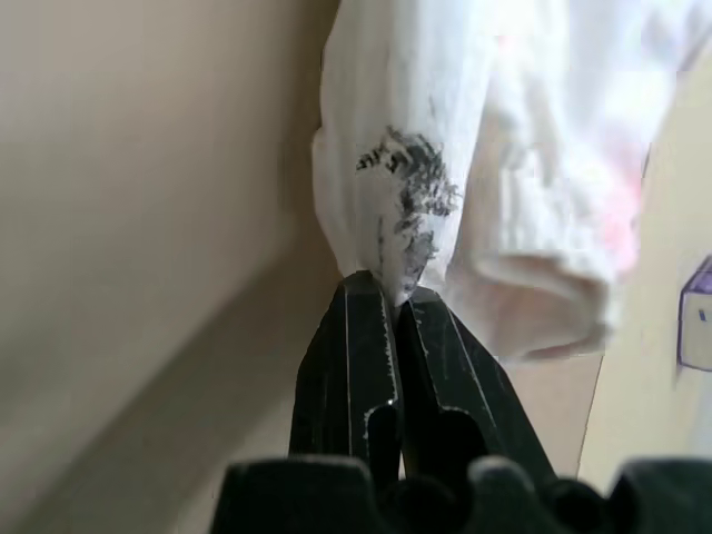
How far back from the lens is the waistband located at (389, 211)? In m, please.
~0.074m
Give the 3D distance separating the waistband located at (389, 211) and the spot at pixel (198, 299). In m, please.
~0.048m
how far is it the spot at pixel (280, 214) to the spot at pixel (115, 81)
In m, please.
~0.043m
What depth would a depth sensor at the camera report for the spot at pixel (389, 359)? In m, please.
~0.065m
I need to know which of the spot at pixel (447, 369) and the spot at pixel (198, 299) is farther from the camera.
the spot at pixel (198, 299)
